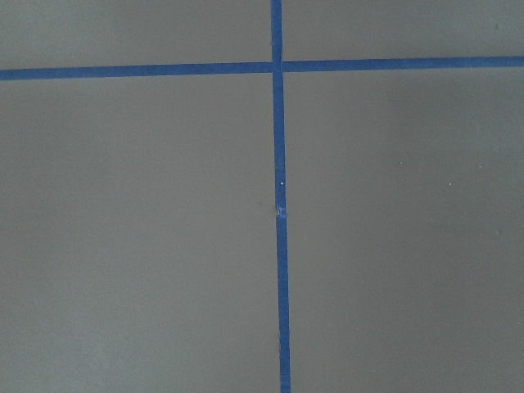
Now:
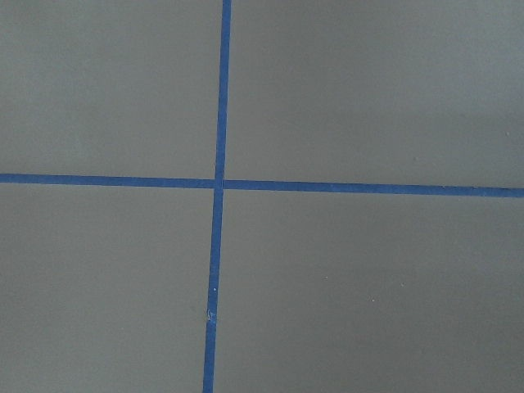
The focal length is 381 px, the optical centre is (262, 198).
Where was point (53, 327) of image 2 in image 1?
[115, 232]
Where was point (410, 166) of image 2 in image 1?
[492, 35]
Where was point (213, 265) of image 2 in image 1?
[278, 158]
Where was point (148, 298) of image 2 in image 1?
[212, 196]
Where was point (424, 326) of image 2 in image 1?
[501, 206]
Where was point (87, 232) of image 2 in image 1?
[135, 130]
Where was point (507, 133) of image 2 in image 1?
out of view
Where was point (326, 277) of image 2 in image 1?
[400, 163]
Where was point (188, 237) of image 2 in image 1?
[248, 129]
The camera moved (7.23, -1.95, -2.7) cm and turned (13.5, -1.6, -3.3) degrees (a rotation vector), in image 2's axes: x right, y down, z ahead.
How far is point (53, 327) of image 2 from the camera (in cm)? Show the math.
Same point in image 1: (115, 232)
Lens distortion: small
Without the rotation = (115, 232) rotated by (-13.5, 1.6, 3.3) degrees = (116, 316)
Parallax in x = 116 - 53 = 63 px
Pixels from centre = 116 - 262 = -146 px
Depth = (focal length * move right - pixels from centre * move ahead) / parallax = (381 * 7.23 - (-146) * (-2.7)) / 63 = (2754.63 - 394.2) / 63 = 2360.43 / 63 = 37.5 cm
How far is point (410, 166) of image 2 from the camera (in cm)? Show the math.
Same point in image 1: (492, 35)
Lens distortion: small
Without the rotation = (492, 35) rotated by (-13.5, 1.6, 3.3) degrees = (497, 144)
Parallax in x = 497 - 410 = 87 px
Pixels from centre = 497 - 262 = 235 px
Depth = (focal length * move right - pixels from centre * move ahead) / parallax = (381 * 7.23 - 235 * (-2.7)) / 87 = (2754.63 - (-634.5)) / 87 = 3389.13 / 87 = 39.0 cm
